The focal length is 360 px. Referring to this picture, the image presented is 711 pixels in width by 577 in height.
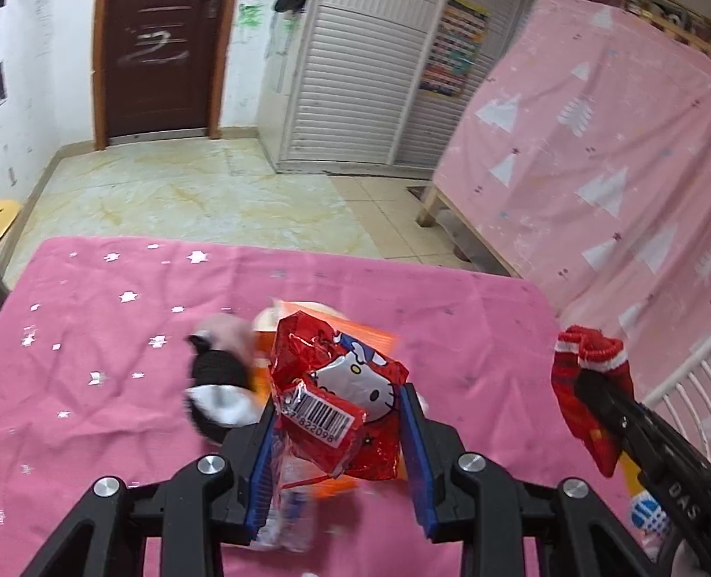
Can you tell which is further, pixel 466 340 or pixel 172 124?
pixel 172 124

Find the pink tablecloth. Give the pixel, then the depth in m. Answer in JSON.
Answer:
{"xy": [80, 379], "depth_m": 0.188}

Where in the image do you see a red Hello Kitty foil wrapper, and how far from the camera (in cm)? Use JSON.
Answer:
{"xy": [334, 384], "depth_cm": 10.9}

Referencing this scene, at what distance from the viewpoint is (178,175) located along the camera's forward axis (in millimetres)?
1783

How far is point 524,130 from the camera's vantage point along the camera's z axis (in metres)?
1.328

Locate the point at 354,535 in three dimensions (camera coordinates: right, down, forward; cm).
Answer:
(0.0, 14.6, 17.4)

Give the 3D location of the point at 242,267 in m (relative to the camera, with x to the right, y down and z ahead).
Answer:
(-0.101, -0.020, 0.308)

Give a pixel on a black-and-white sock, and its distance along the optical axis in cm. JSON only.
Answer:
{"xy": [219, 384], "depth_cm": 18.2}

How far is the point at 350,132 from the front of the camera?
2.006 m

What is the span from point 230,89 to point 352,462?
99.74 inches

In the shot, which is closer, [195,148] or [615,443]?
[615,443]

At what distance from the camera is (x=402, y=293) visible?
341 millimetres

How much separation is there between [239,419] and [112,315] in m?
0.155

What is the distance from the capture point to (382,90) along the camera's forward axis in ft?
6.109

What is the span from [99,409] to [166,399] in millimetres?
51

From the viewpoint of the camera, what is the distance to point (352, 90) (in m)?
1.795

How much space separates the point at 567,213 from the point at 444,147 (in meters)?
1.405

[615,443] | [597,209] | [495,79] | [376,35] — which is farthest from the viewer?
[376,35]

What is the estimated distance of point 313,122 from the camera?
1865 millimetres

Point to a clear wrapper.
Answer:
(285, 517)

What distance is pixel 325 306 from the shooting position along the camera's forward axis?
0.284 m
